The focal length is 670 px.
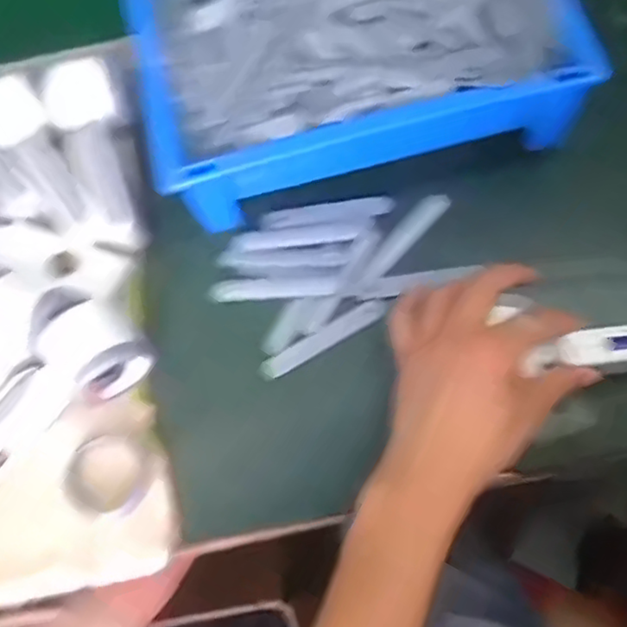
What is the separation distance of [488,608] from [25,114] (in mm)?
566

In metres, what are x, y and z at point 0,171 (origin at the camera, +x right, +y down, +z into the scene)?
(-0.242, -0.110, 0.519)

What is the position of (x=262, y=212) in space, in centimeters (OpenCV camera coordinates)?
(-4.0, -7.9, 52.4)

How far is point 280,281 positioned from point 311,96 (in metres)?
0.134

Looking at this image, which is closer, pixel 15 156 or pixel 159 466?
pixel 159 466

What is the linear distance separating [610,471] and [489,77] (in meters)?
0.380

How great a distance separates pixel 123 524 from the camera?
44.7 centimetres

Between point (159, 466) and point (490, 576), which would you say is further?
point (490, 576)

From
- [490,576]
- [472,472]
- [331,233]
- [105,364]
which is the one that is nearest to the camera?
[472,472]

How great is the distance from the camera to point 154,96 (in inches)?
18.88

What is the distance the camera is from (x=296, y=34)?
1.577ft

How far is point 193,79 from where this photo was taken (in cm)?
47.4

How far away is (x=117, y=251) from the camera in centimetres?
50.9

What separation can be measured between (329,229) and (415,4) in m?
0.171

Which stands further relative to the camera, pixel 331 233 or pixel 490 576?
pixel 490 576

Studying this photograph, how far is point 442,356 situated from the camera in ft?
1.306

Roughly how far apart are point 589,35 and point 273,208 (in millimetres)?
253

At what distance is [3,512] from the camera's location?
0.461 m

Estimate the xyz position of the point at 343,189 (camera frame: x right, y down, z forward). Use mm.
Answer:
(23, -98, 529)

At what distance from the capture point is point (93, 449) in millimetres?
464

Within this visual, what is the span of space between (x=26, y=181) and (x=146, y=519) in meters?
0.272

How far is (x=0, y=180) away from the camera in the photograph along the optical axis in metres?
0.519

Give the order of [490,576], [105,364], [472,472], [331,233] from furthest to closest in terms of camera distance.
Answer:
[490,576], [331,233], [105,364], [472,472]
